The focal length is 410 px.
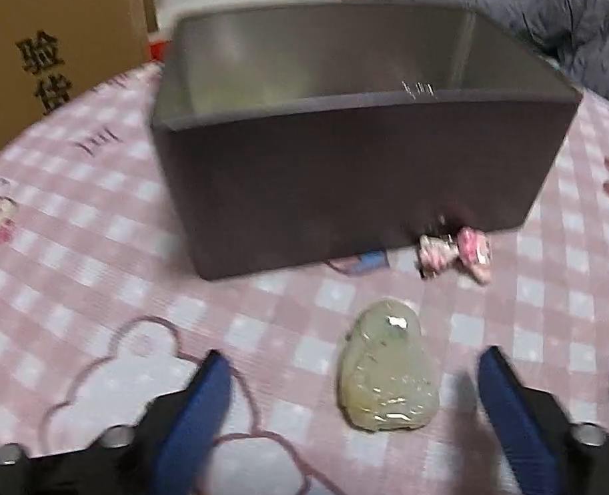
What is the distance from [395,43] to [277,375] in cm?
15.9

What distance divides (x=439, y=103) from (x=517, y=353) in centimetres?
8.8

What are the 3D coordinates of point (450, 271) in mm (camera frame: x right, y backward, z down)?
(55, -148, 9)

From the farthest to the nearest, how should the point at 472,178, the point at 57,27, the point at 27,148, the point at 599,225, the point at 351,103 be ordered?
the point at 57,27 > the point at 27,148 > the point at 599,225 > the point at 472,178 > the point at 351,103

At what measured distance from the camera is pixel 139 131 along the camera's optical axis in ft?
0.688

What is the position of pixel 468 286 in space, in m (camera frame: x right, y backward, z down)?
(0.061, -0.144, 0.015)

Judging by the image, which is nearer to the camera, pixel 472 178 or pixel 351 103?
pixel 351 103

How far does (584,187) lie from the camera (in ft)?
0.588

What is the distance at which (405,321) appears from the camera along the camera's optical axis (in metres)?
0.130

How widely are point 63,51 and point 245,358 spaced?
93.6 centimetres

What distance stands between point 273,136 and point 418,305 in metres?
0.077

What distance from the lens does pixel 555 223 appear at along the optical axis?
0.164 meters

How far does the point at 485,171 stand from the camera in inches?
5.13

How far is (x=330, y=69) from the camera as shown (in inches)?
7.41

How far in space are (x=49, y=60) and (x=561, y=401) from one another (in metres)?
1.035

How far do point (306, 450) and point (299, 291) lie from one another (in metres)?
0.056

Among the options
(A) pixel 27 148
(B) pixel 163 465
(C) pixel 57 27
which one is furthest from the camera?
(C) pixel 57 27

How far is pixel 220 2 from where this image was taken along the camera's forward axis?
128.3 centimetres

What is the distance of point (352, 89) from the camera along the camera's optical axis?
200 mm

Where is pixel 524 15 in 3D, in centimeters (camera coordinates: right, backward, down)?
(59.7, -90.3, -66.0)

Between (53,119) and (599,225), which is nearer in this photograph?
(599,225)

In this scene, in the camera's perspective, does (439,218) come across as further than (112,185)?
No

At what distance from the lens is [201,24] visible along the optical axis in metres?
0.157
